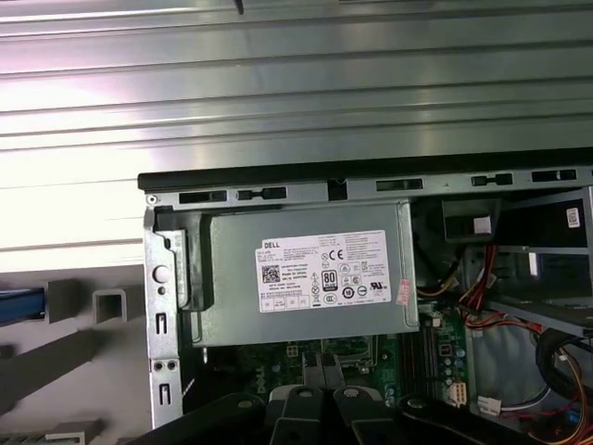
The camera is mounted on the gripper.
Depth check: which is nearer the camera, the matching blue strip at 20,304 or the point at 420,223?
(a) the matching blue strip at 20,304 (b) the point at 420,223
a
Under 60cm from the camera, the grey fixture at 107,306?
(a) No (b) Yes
b
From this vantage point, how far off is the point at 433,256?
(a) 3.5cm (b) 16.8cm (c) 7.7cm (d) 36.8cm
d
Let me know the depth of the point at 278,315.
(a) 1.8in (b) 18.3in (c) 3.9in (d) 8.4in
d
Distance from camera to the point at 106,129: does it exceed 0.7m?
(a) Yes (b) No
b
